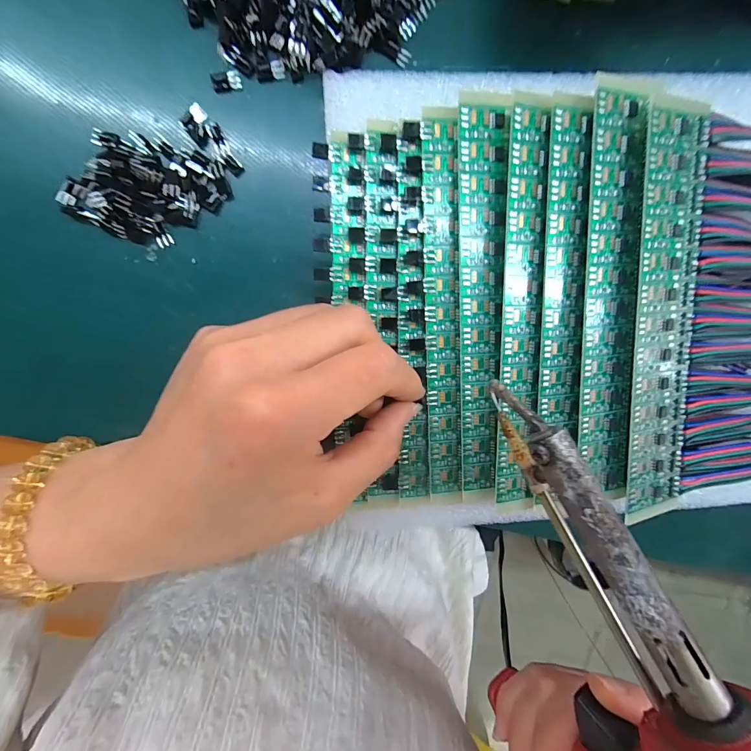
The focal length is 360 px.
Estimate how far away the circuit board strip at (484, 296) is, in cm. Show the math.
Endpoints: (481, 102), (481, 488)
Actual span ≈ 16.2 cm
Span in pixels = 488 - 102 = 386 px
Depth = focal length · actual span / span in pixels = 360 · 16.2 / 386 = 15.1 cm
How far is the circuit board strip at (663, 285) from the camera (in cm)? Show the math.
Endpoints: (679, 100), (644, 516)
Actual span ≈ 16.7 cm
Span in pixels = √((679 - 644)² + (516 - 100)²) = 417 px
Depth = focal length · actual span / span in pixels = 360 · 16.7 / 417 = 14.4 cm
